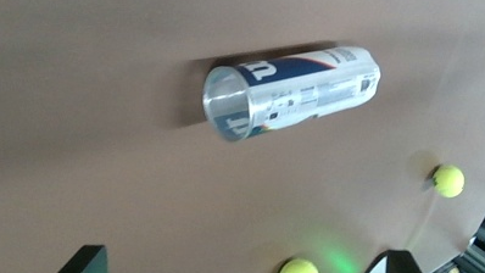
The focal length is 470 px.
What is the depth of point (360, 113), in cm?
71.7
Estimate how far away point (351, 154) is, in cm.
75.6
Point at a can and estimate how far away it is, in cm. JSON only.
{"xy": [252, 98], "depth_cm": 43.6}
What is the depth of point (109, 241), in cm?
48.8
